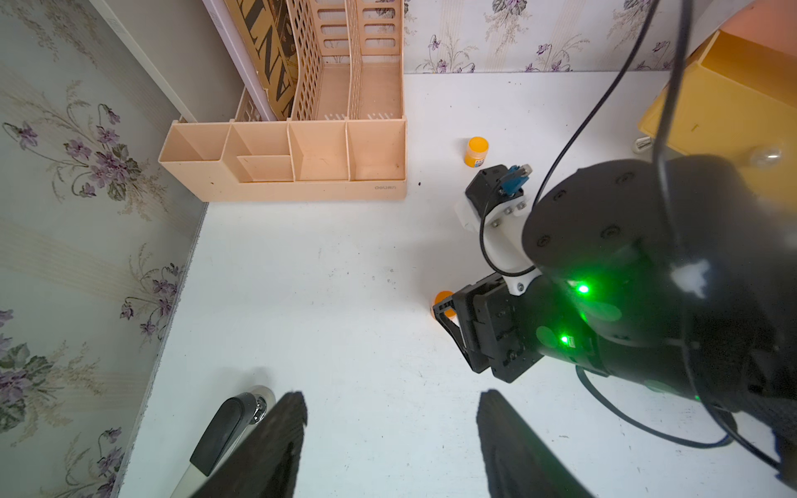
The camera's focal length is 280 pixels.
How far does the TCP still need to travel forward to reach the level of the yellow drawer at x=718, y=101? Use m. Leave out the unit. 0.27
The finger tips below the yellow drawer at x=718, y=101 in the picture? yes
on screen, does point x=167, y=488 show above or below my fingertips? below
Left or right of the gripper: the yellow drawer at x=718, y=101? right
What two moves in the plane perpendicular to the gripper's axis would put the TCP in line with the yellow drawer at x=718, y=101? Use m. 0.34 to the right, 0.08 up
